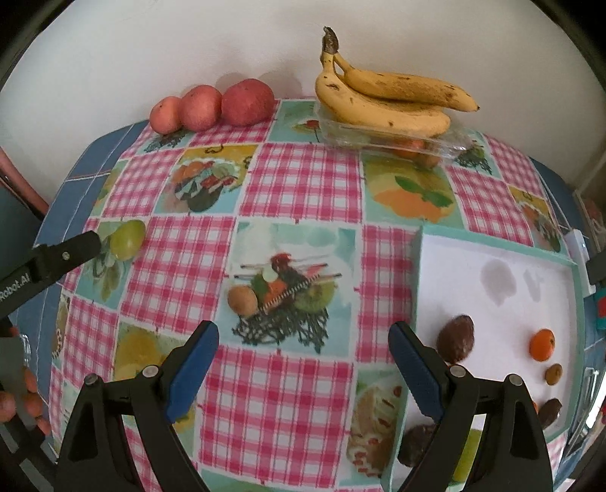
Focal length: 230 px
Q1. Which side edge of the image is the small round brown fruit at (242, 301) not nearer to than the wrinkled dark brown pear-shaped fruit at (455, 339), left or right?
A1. Right

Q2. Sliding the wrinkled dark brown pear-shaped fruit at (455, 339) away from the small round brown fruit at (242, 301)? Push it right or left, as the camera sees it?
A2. Right

